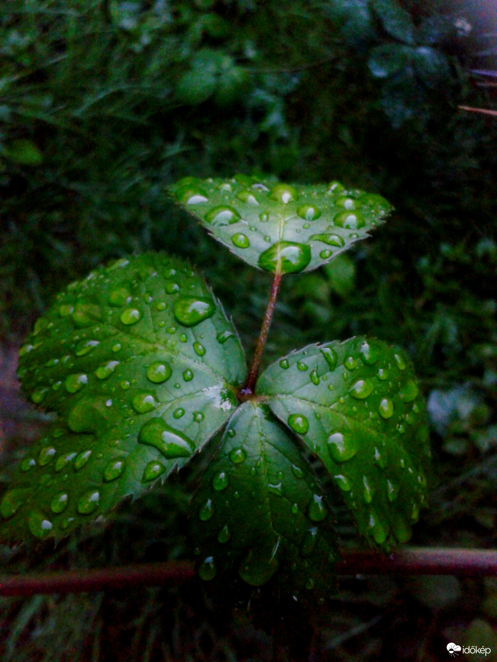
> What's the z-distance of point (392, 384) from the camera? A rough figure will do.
Approx. 9 centimeters.
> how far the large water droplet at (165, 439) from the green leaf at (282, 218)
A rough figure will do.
Approx. 4 centimeters.
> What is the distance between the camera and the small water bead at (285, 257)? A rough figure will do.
Approx. 9 centimeters.
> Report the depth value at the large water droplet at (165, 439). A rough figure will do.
Approx. 8 centimeters.
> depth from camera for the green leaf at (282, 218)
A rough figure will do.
Approx. 9 centimeters.
